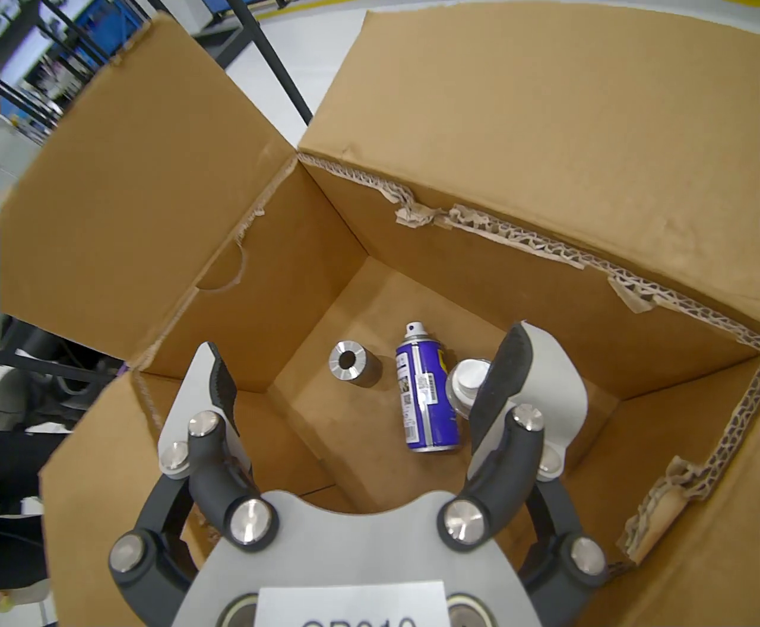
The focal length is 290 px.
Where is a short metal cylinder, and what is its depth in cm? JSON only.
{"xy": [354, 364], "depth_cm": 26.0}
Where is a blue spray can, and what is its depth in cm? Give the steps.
Position in the image: (424, 399)
Edges: (418, 321), (434, 452)
Span in the image = sqrt((434 - 418)^2 + (452 - 321)^2) = 132 px
Actual span ≈ 10.9 cm
Distance = focal length * actual span / span in the image = 290 * 10.9 / 132 = 23.9 cm
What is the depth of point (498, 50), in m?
0.16
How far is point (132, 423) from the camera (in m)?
0.19
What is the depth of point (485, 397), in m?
0.09
